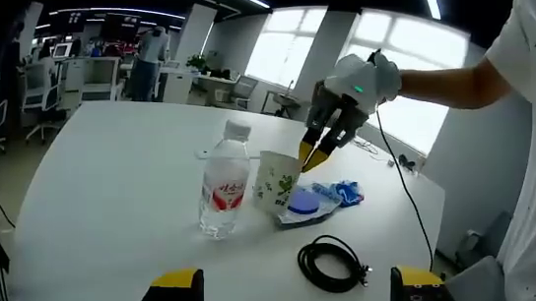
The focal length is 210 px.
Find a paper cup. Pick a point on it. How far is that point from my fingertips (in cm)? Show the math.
Where the fingertips would meet: pixel (293, 259), depth ~ 12.4 cm
Paper cup: pixel (279, 169), depth ~ 27.9 cm
Forward = object depth - fingertip depth = 27.9 - 12.4 = 15.5 cm
Right of the fingertips ~ -2.2 cm
Down from the fingertips ~ -6.4 cm
Distance = sqrt(forward**2 + right**2 + down**2) = sqrt(15.5**2 + (-2.2)**2 + (-6.4)**2) = 16.9 cm
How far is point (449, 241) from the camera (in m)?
1.93
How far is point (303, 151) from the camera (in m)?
0.30
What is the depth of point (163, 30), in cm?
162.4
